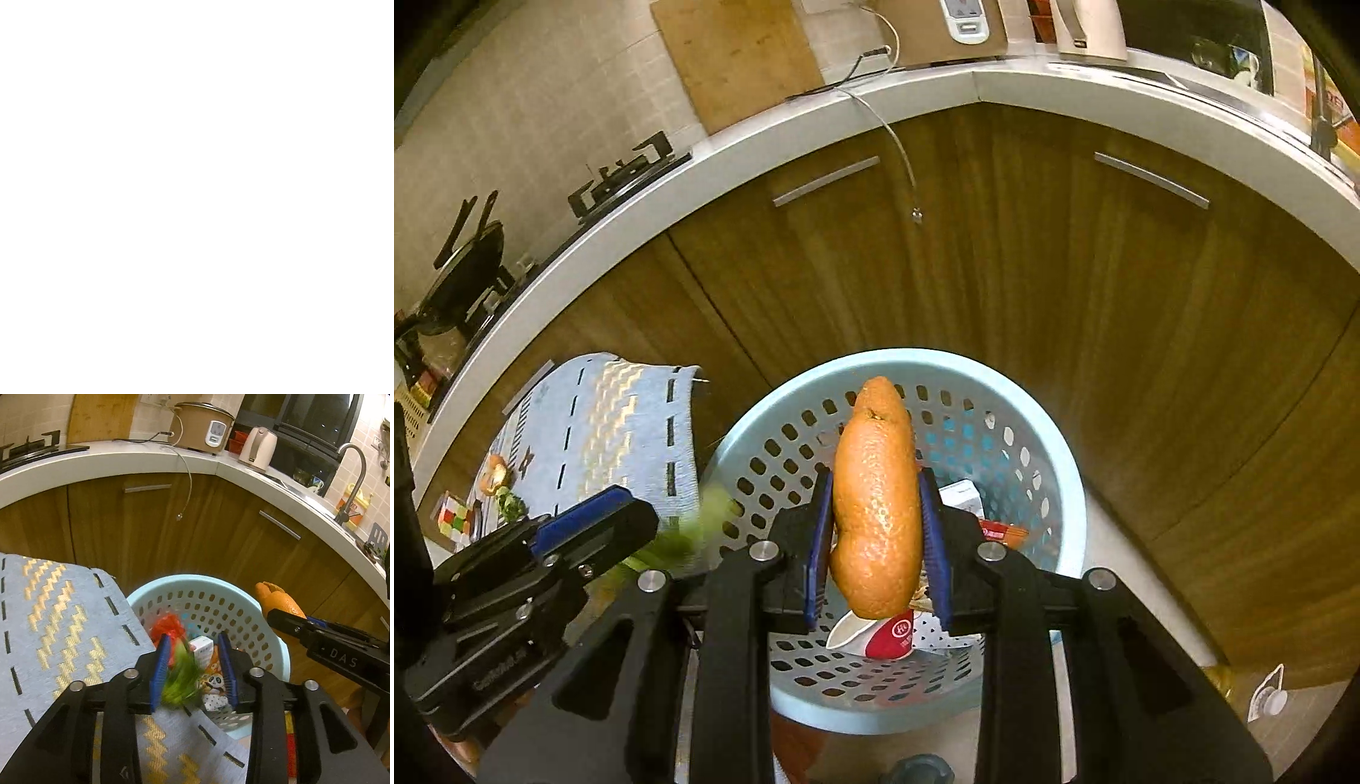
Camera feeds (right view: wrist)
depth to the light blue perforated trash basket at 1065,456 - 0.201 m
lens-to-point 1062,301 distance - 0.523 m
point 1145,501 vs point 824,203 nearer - Point 824,203
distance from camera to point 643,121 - 0.584 m
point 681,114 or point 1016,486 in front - Point 1016,486
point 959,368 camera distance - 0.265 m
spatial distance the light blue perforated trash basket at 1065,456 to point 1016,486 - 0.083 m
